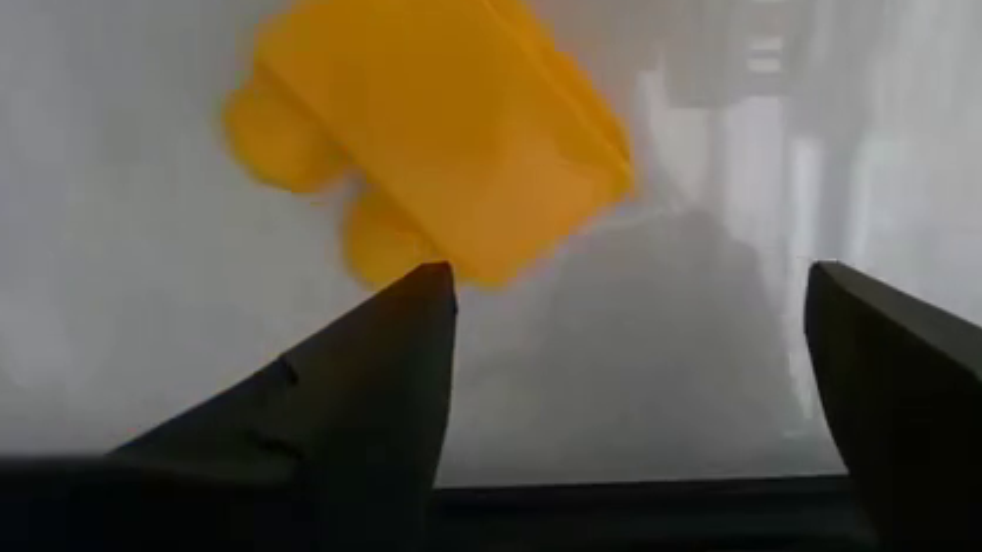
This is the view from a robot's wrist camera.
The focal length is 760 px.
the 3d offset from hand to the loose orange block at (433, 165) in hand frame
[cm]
left by 3.4, up by 0.6, forward by 4.2
